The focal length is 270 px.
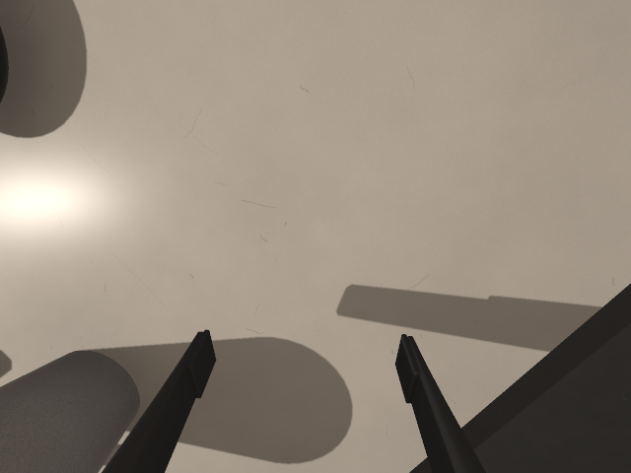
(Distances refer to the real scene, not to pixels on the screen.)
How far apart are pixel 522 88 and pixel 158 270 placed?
177mm

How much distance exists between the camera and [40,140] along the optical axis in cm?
12.7

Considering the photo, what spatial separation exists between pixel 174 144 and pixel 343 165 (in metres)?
0.077

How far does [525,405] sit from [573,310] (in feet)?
3.233

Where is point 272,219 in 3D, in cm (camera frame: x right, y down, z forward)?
(-2.0, -0.8, 12.2)

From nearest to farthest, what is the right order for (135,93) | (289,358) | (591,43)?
(591,43)
(135,93)
(289,358)

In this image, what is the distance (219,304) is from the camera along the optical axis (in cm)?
13.7

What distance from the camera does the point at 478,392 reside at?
0.431ft

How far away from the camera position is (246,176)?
0.391 feet

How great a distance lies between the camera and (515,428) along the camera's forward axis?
0.825 metres

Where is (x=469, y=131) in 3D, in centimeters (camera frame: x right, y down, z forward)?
(6.0, -4.1, 10.4)

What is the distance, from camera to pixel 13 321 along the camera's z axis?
157 millimetres

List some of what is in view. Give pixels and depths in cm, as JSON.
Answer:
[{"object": "cup", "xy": [66, 415], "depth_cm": 12.1}]

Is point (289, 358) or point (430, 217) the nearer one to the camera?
point (430, 217)

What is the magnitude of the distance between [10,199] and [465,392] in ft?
0.826

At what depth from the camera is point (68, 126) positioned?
0.405 ft

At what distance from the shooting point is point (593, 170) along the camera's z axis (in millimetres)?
102

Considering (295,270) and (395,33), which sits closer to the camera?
(395,33)
